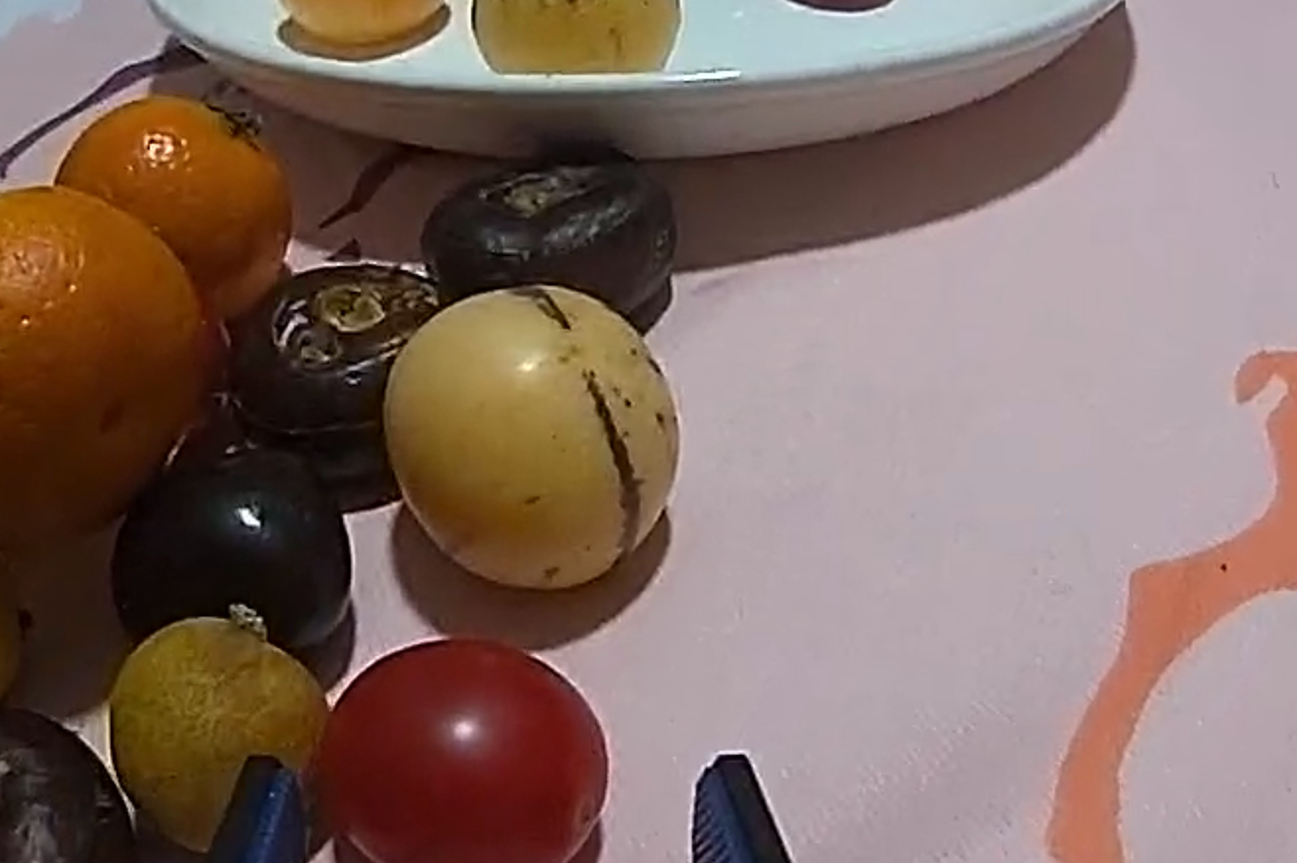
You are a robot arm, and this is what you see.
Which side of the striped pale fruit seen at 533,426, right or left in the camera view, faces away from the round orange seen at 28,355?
Right.
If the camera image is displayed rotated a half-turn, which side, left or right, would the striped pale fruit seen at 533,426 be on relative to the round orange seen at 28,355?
Left.
